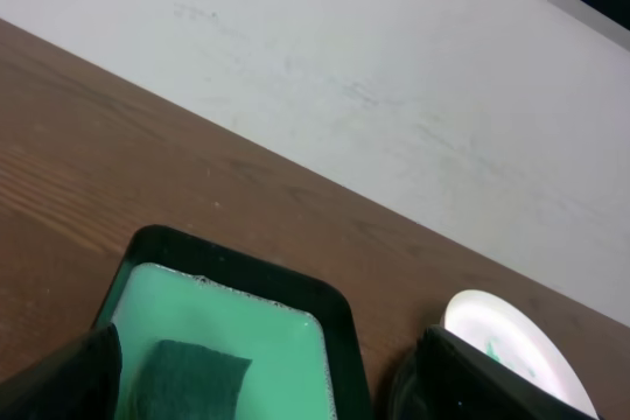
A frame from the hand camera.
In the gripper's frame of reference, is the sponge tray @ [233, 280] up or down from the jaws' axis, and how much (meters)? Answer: Move the gripper 0.123 m down.
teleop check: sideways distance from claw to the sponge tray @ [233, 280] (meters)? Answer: 0.030 m to the left or so.
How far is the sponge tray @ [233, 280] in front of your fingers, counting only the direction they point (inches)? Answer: Looks like 7.5 in.
